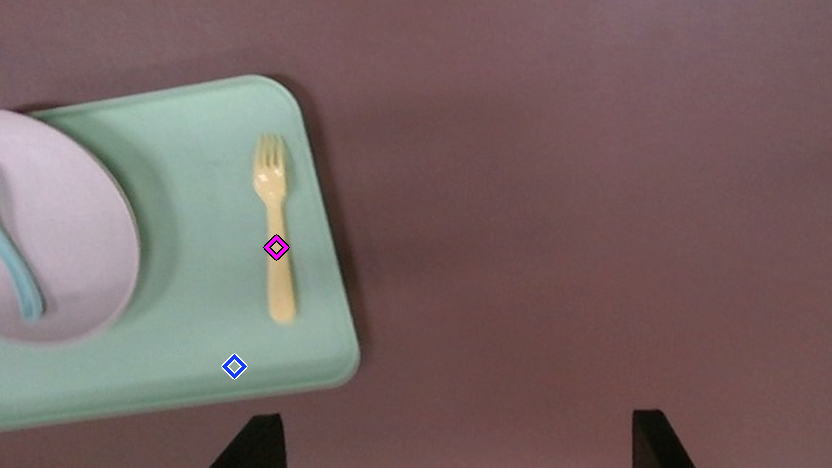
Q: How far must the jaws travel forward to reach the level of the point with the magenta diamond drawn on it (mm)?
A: roughly 323 millimetres
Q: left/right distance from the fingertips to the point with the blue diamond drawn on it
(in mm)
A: left 218 millimetres
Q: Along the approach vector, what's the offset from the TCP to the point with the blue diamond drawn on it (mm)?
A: roughly 349 millimetres
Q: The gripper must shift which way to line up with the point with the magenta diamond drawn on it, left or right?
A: left
